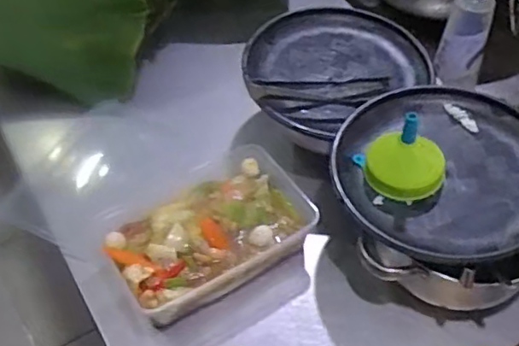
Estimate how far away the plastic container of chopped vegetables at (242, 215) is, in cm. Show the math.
Opposite edges: (128, 291), (297, 185)
Actual size ≈ 22.8 cm
Size in the image = sqrt((297 - 128)^2 + (291 - 185)^2) = 199 px
Focal length ≈ 590 px
Depth = focal length * actual size / size in the image = 590 * 22.8 / 199 = 67.6 cm
